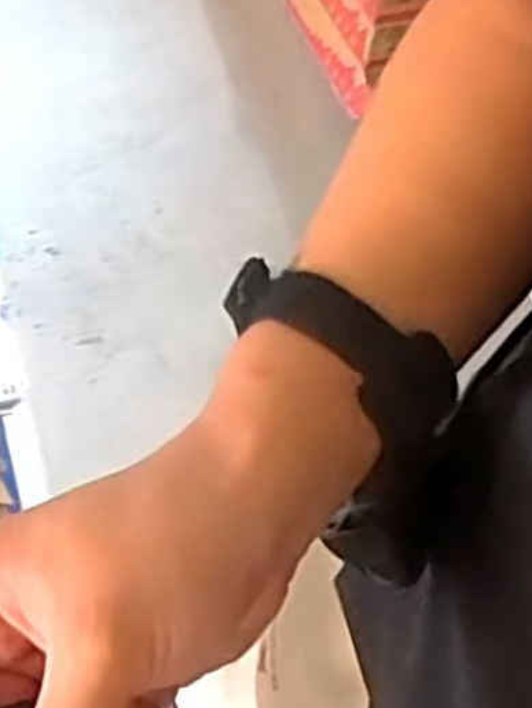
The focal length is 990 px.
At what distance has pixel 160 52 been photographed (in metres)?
2.179

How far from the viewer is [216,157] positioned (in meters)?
2.077

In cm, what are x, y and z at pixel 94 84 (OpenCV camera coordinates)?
(-36.8, -57.6, 207.3)

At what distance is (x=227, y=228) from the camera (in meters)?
1.931

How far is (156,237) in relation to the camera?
6.180 feet

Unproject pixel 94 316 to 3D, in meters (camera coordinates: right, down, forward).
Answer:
(-0.307, -0.066, 1.731)

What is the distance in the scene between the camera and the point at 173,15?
223.4 centimetres

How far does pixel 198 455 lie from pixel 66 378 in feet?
4.528

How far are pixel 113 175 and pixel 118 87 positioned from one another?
241 mm

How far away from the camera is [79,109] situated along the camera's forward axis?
204.5cm

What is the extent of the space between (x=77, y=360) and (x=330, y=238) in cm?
137.6

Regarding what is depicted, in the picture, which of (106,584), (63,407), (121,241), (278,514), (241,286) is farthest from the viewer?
(121,241)

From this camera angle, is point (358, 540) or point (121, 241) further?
point (121, 241)

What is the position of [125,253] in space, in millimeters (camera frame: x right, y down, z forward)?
(-266, -190, 1843)

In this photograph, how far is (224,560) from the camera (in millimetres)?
276

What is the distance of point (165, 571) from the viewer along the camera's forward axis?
0.872ft

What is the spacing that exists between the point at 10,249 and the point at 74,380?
33.3 centimetres

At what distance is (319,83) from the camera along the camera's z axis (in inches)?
88.78

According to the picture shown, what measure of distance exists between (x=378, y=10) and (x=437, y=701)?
165.6cm

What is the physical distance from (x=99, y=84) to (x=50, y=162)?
0.788ft

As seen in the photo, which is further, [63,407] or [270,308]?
[63,407]

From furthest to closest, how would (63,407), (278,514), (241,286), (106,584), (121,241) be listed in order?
(121,241) → (63,407) → (241,286) → (278,514) → (106,584)
